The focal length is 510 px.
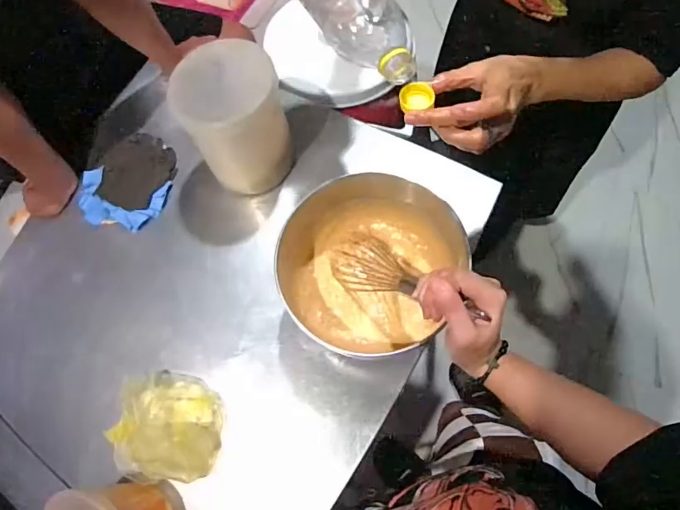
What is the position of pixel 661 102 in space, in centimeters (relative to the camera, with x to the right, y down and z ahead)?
(117.6, -50.4, 150.9)

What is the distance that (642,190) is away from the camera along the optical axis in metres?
1.428

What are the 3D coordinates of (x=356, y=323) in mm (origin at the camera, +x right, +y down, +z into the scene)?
(20, 85, 622)

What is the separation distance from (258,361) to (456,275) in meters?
0.312

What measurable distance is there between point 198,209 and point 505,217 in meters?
0.824

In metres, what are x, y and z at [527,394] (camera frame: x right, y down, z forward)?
(0.168, 0.132, 0.429)

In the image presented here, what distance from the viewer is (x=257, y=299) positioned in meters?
0.666

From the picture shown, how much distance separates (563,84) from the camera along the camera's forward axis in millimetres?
478

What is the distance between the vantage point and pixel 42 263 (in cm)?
70.2

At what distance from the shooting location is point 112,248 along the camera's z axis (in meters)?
0.699

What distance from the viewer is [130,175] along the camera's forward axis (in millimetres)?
727

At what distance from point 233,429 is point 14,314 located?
398mm

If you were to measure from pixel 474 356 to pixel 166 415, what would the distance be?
0.379m

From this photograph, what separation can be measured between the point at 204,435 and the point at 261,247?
0.871ft

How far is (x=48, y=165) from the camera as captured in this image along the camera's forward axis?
678 millimetres

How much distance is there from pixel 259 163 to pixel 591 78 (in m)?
0.423

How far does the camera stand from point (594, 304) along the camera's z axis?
52.38 inches

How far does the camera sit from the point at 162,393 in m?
0.604
